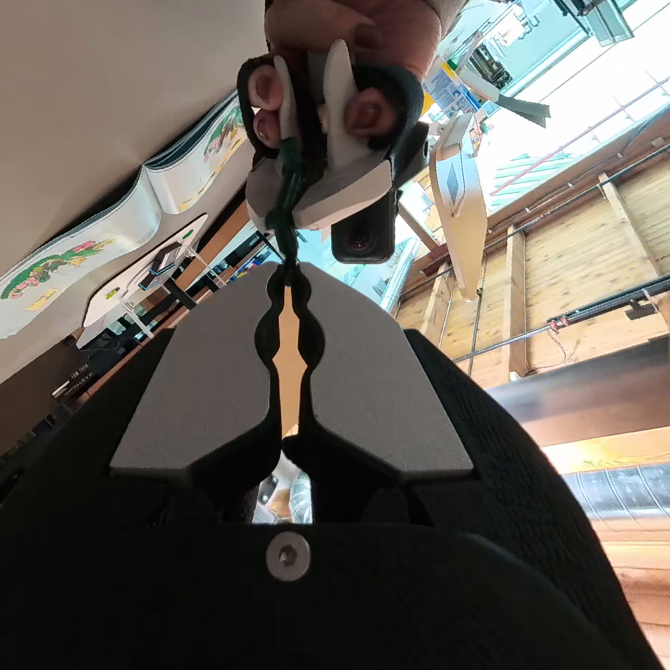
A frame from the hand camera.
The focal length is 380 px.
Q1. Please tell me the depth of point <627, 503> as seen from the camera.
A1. 75.6 inches

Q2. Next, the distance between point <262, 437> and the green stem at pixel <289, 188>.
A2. 3.7 inches

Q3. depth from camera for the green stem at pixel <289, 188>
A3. 5.2 inches

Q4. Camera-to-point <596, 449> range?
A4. 95.2 inches

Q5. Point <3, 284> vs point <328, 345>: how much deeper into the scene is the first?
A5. 6.0 inches

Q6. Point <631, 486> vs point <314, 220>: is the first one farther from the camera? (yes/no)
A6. Yes

